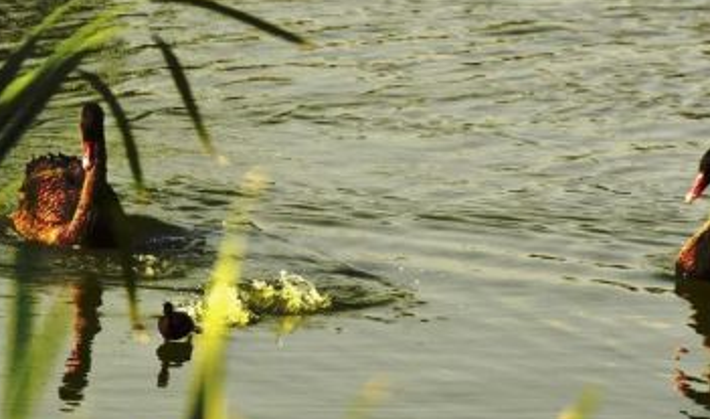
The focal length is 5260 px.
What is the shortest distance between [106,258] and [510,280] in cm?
251

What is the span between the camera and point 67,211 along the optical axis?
1091 inches

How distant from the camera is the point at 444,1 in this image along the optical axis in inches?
1637

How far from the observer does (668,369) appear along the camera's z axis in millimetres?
23371

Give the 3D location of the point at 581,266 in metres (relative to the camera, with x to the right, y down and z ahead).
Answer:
(1.15, 0.29, 26.68)

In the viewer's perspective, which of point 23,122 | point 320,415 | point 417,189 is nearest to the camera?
point 23,122

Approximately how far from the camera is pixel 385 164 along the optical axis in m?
30.7

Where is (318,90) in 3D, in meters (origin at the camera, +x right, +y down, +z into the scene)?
(-0.24, -0.79, 34.74)

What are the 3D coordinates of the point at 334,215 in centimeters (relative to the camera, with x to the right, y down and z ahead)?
(-11, 3, 2836)

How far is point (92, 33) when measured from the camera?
284 inches

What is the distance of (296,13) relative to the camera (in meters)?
40.1

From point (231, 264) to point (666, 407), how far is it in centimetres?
1580

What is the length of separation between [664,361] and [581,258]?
132 inches

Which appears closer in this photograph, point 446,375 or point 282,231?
point 446,375

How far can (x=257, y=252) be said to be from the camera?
26.9 metres

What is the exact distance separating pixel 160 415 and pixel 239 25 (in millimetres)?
18019

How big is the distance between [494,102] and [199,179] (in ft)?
14.7

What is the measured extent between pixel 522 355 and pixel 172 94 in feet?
37.6

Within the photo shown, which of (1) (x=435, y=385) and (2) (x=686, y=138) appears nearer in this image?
(1) (x=435, y=385)

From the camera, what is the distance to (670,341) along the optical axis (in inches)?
968

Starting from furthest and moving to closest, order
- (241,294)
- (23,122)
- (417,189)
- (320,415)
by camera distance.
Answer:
(417,189) → (241,294) → (320,415) → (23,122)

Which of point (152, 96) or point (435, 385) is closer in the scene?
point (435, 385)

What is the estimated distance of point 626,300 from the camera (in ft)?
84.2
